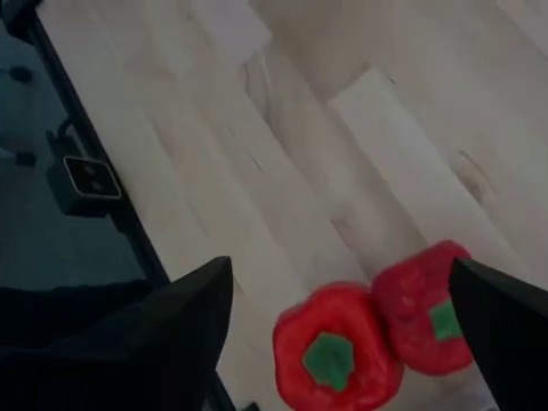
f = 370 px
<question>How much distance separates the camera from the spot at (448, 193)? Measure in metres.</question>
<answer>0.250 m</answer>
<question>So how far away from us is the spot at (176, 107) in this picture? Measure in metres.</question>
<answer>0.352 m</answer>
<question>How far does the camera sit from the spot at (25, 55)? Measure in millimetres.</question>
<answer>1744 mm</answer>
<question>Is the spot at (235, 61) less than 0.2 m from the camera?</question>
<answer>no</answer>
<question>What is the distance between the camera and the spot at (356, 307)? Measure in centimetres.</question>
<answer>20.4 cm</answer>
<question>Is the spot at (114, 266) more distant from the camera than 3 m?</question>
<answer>no</answer>
